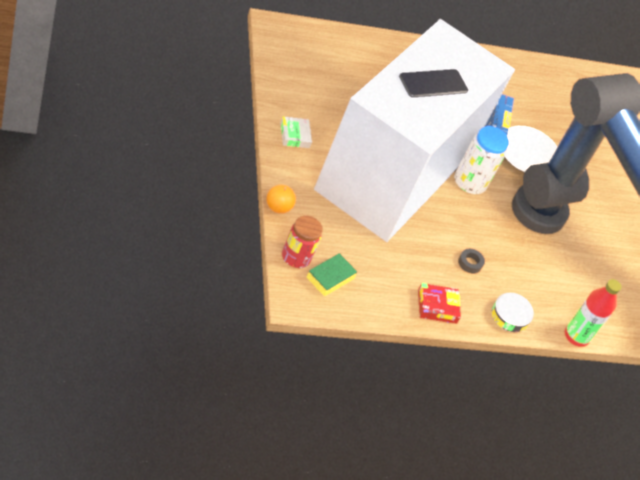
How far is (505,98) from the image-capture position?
3.130 m

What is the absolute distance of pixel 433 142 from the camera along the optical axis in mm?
2677

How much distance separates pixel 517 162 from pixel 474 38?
6.073ft

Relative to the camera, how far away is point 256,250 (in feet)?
13.088

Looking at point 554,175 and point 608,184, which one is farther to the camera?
point 608,184

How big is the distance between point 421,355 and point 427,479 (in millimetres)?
414

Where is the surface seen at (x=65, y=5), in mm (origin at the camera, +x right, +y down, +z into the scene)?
(-855, -788, 4424)

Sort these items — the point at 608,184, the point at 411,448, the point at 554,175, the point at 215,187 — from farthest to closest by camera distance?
1. the point at 215,187
2. the point at 411,448
3. the point at 608,184
4. the point at 554,175

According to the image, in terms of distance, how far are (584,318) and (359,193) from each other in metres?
0.545

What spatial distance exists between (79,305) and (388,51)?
115.0 centimetres

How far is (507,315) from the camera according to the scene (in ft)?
9.145

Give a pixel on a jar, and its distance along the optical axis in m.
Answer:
[302,242], 2.690 m

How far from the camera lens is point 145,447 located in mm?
3475

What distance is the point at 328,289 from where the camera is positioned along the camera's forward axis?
271.5 cm

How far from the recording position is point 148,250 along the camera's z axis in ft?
12.729

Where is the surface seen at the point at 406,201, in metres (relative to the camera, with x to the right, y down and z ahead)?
(0.182, -0.081, 2.768)

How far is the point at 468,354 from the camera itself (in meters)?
3.959

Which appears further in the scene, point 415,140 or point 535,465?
point 535,465
